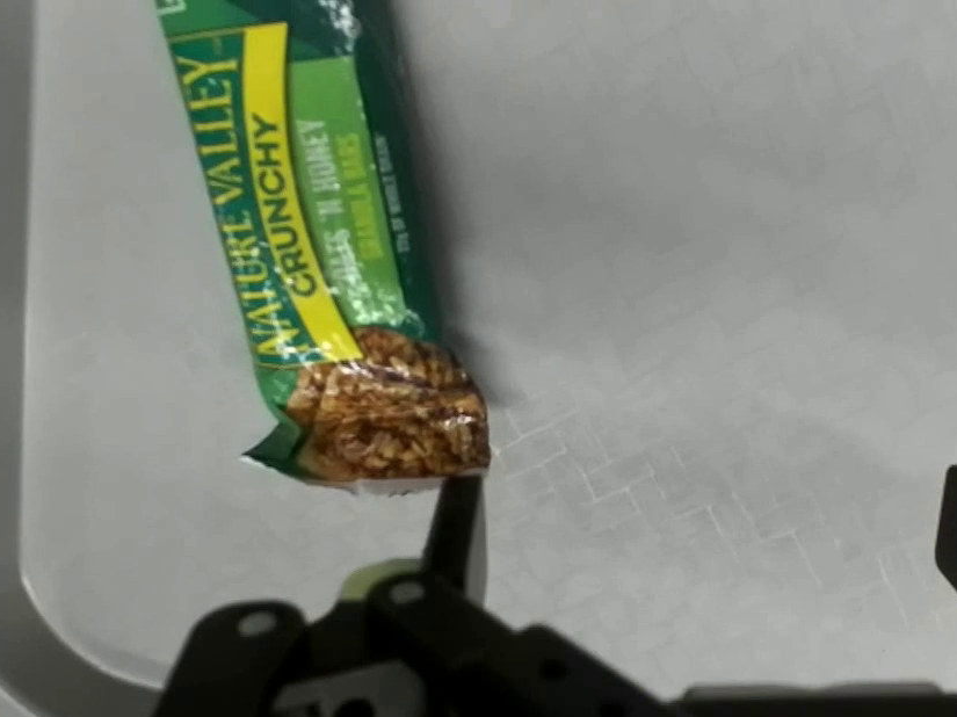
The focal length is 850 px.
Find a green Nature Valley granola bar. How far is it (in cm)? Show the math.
Pixel: (285, 62)
Endpoints: (225, 254), (418, 215)
Size in pixels = √((418 − 225)² + (254 − 215)²) = 197 px
Physical size ≈ 3.9 cm
Distance = focal length × physical size ÷ size in pixels = 850 × 3.9 ÷ 197 = 16.8 cm
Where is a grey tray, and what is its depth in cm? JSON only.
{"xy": [848, 233], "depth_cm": 18.8}
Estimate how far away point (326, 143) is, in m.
0.16
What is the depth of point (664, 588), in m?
0.23
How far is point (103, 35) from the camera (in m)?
0.18
